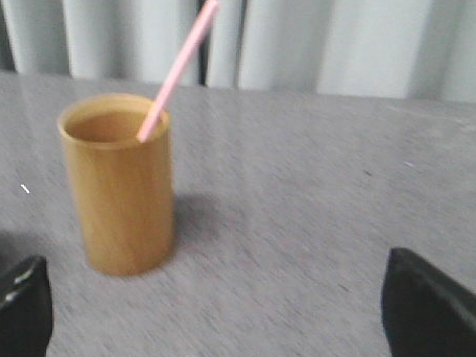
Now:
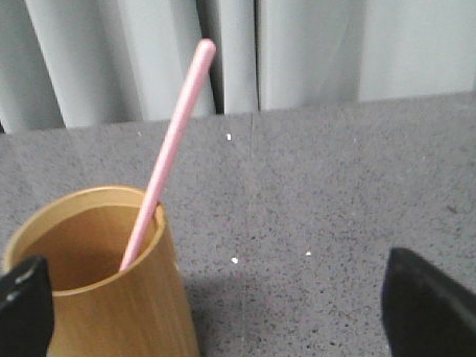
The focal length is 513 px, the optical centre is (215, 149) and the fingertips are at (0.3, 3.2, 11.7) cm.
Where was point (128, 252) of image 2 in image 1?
[143, 131]
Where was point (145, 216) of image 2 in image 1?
[156, 115]
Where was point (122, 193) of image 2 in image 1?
[137, 101]
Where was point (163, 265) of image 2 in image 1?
[164, 152]
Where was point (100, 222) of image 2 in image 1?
[118, 122]
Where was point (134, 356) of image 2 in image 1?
[135, 208]
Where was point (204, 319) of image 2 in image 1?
[176, 217]
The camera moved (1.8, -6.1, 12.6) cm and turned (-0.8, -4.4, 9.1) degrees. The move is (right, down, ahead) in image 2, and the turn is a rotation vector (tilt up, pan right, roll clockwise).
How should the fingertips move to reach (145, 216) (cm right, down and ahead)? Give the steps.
In image 1: (156, 115)
Lens distortion: small
With the camera's turn undone = (156, 115) rotated by (0.8, 4.4, -9.1) degrees = (190, 115)
Shift in y = 115 - 216 = -101 px
Pixels from centre = 115 - 149 = -34 px
Depth = (focal length * move down - pixels from centre * move ahead) / shift = (513 * (-6.1) - (-34) * 12.6) / (-101) = (-3129.3 - (-428.4)) / (-101) = -2700.9 / (-101) = 26.7 cm
Right of the camera = (x - centre x) * depth / focal length = (145 - 215) * 26.7 / 513 = -3.6 cm
Down from the camera = (y - centre y) * depth / focal length = (216 - 149) * 26.7 / 513 = 3.5 cm
From the fingertips = (right, down, depth) - fingertips = (-3.6, 3.5, 26.7) - (0.3, 3.2, 11.7) = (-3.9, 0.3, 15.0) cm
Would closing now pinch that exact spot? no
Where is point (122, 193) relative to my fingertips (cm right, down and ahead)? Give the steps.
In image 1: (137, 101)
Lens distortion: small
With the camera's turn undone = (137, 101) rotated by (0.8, 4.4, -9.1) degrees = (170, 104)
Shift in y = 104 - 193 = -89 px
Pixels from centre = 104 - 149 = -45 px
Depth = (focal length * move down - pixels from centre * move ahead) / shift = (513 * (-6.1) - (-45) * 12.6) / (-89) = (-3129.3 - (-567)) / (-89) = -2562.3 / (-89) = 28.8 cm
Right of the camera = (x - centre x) * depth / focal length = (122 - 215) * 28.8 / 513 = -5.2 cm
Down from the camera = (y - centre y) * depth / focal length = (193 - 149) * 28.8 / 513 = 2.5 cm
From the fingertips = (right, down, depth) - fingertips = (-5.2, 2.5, 28.8) - (0.3, 3.2, 11.7) = (-5.5, -0.7, 17.1) cm
Would closing now pinch that exact spot? no
